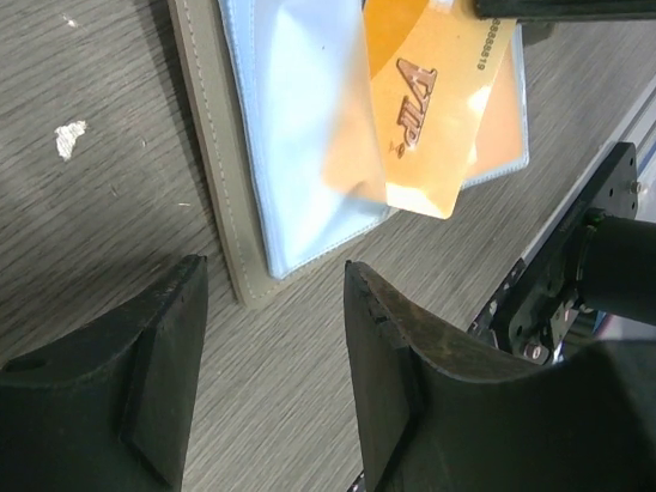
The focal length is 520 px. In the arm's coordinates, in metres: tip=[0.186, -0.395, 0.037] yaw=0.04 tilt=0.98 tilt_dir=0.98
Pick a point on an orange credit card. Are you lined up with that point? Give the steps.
Orange credit card: at (436, 48)
Going straight down, the gripper lands at: (245, 261)
Gap right in the image ≈ 0.068 m
Gap up in the image ≈ 0.068 m
Image right, in the arm's axes = (cos(yaw), sin(yaw)) = (cos(0.04), sin(0.04)) = (0.999, 0.040)
Image up, in the arm's axes = (-sin(yaw), cos(yaw)) = (-0.040, 0.999)
Move = gap right × image right + gap up × image up = 0.068 × (0.999, 0.040) + 0.068 × (-0.040, 0.999) = (0.065, 0.071) m
New position = tip + move = (0.186, -0.395) + (0.065, 0.071) = (0.251, -0.324) m
Distance to move = √(0.065² + 0.071²) = 0.096 m
Lined up (within 0.02 m)? 0.096 ≥ 0.02, so no
